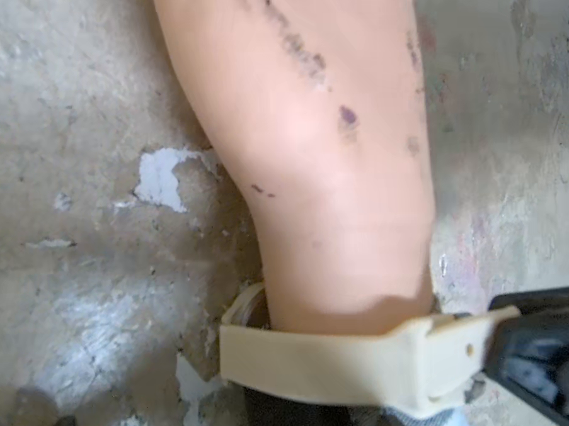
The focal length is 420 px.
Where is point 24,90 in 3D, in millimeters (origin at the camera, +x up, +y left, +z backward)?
(26, 59, -88)

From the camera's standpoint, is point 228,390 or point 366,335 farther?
point 228,390

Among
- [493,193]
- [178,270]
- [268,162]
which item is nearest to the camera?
[268,162]

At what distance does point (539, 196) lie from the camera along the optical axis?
0.319 meters

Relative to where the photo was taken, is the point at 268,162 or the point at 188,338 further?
the point at 188,338

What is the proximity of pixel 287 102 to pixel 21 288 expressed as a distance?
7.0 cm

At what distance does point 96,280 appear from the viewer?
100mm

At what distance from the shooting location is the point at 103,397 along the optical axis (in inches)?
3.97

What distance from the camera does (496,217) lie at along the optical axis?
0.878ft

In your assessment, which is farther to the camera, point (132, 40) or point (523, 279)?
point (523, 279)

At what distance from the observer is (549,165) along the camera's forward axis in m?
0.334

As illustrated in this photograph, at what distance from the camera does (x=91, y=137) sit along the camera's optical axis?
0.099m

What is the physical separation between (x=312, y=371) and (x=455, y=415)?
40 millimetres

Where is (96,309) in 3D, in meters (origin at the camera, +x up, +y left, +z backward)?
(-0.022, 0.047, -0.100)

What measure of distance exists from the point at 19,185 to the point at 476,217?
229 millimetres

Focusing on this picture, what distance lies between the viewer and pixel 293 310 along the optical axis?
10.9cm

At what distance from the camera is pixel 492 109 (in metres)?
0.267

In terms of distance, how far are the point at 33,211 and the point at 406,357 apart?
0.290 ft

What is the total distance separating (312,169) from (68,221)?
0.191ft

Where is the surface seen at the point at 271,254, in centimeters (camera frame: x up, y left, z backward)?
(-1.0, 0.4, -10.9)

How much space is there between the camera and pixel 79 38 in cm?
9.7

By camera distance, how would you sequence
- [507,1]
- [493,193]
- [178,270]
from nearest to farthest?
[178,270], [493,193], [507,1]

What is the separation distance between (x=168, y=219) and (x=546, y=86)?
324 mm
